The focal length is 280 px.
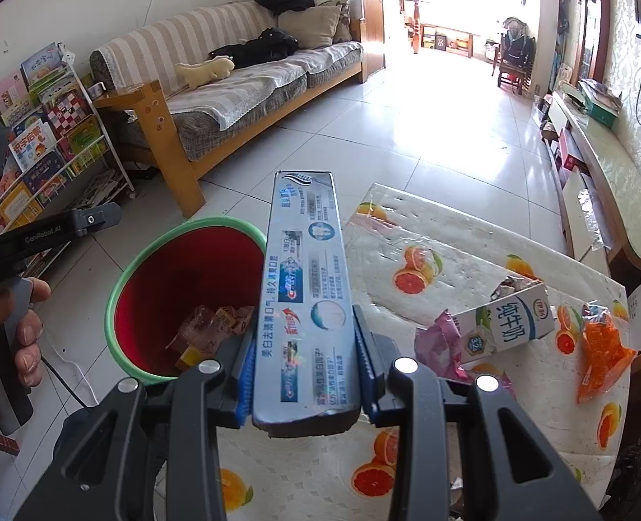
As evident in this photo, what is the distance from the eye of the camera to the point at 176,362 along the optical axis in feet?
1.24

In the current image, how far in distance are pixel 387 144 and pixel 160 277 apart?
4.243 ft

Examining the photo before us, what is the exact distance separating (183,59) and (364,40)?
1450 mm

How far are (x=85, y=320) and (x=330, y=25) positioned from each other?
7.483 ft

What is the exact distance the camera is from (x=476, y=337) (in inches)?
9.15

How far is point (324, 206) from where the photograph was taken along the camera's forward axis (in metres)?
0.14

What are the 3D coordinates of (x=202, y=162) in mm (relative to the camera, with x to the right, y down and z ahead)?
(-486, -401, 1027)

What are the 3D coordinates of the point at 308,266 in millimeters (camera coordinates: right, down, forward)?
(-5, 2, 115)

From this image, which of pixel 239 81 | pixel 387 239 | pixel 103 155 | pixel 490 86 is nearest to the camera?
pixel 387 239

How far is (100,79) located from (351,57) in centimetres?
164.3

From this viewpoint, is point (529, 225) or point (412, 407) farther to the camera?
point (529, 225)

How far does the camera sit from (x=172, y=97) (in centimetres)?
113.3

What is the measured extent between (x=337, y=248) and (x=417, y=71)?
308.8 cm

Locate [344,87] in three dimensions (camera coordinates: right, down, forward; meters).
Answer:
(0.209, -1.400, 1.941)

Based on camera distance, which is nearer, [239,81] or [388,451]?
[388,451]

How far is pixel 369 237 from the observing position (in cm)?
37.8

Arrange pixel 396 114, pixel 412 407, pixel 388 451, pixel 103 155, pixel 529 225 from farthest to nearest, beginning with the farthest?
pixel 396 114 → pixel 103 155 → pixel 529 225 → pixel 388 451 → pixel 412 407

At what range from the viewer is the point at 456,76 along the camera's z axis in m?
2.22

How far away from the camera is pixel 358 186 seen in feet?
3.73

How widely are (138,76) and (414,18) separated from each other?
356.2 cm

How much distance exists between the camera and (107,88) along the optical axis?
34.05 inches

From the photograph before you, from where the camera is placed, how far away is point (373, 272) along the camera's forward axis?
1.126 feet
